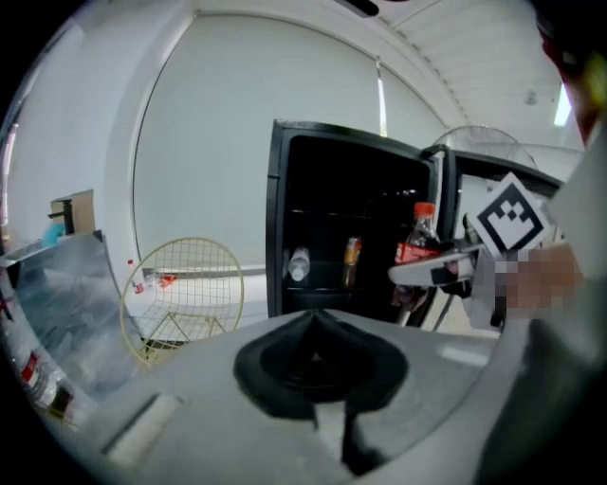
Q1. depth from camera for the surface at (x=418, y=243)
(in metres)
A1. ~0.171 m

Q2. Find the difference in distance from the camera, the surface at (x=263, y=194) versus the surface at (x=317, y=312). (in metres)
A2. ~0.691 m

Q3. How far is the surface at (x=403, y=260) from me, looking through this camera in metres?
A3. ~0.176 m

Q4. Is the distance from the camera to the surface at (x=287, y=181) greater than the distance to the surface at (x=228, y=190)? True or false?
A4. false

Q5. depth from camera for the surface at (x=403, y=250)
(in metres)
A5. ~0.179 m

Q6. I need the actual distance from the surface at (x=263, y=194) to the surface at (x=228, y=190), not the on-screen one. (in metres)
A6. ~0.201 m

